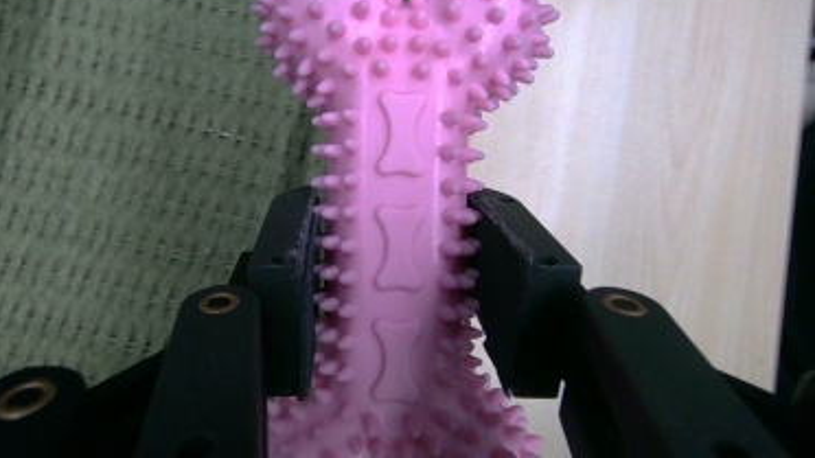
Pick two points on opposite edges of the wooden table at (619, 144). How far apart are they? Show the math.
Actual span ~ 18.8 cm
Endpoints: (481, 133), (794, 160)
Span in pixels = sqrt((794 - 481)**2 + (160 - 133)**2) = 314 px
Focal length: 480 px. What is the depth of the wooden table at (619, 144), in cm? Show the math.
Distance from the camera = focal length * actual span / span in pixels = 480 * 18.8 / 314 = 28.7 cm
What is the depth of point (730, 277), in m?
0.277
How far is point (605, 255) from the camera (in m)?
0.278
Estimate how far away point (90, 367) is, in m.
0.271
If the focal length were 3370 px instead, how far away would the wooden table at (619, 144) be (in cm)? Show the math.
Distance from the camera = focal length * actual span / span in pixels = 3370 * 18.8 / 314 = 201.8 cm
